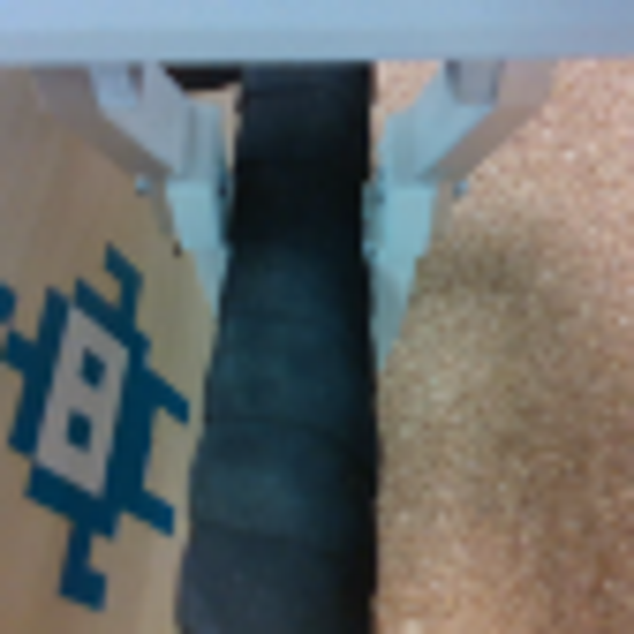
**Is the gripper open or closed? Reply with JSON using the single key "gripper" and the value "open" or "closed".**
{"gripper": "open"}

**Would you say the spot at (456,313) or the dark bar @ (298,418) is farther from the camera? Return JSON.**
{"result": "spot at (456,313)"}

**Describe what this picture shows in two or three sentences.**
A pale gripper with two fingers reaches in from the top of a blurry photo. A long, dark, soft-looking object with creases across it runs down the middle. To its left is a wood-like surface with a pixel-style design, and to its right is a speckled surface.

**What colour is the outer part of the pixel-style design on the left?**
Dark blue

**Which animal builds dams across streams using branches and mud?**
The beaver

